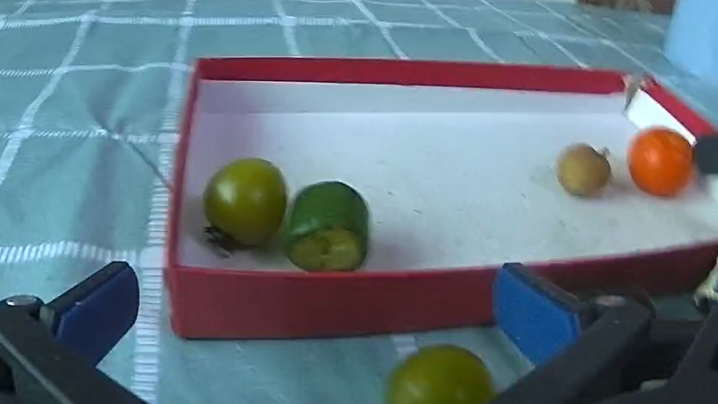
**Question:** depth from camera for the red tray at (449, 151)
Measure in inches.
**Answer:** 12.5in.

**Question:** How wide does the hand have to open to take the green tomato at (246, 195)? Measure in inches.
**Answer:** 1.3in.

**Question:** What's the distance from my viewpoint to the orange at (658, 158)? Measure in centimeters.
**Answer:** 28.2cm.

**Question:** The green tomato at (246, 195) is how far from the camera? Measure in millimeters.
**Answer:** 220mm.

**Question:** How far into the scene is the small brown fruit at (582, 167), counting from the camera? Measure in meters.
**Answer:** 0.279m.

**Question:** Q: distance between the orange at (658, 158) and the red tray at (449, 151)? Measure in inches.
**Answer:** 4.9in.

